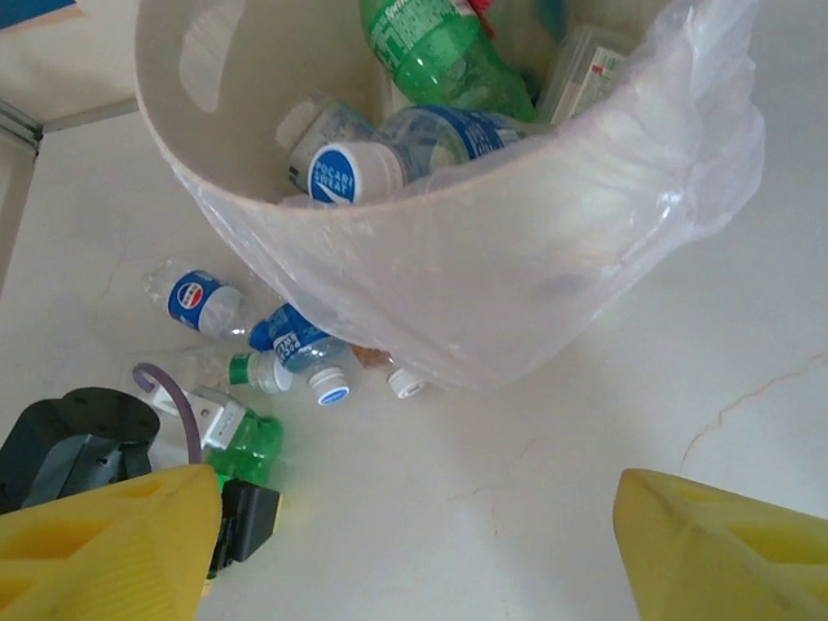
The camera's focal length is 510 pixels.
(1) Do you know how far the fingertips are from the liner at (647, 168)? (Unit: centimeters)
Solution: 11.3
